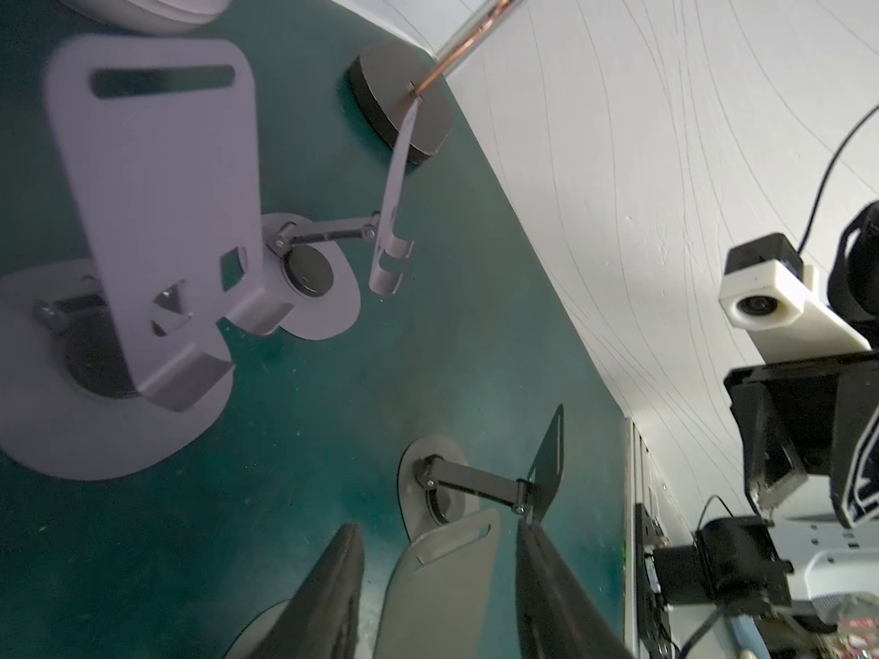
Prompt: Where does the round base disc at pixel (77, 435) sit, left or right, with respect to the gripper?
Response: Left.

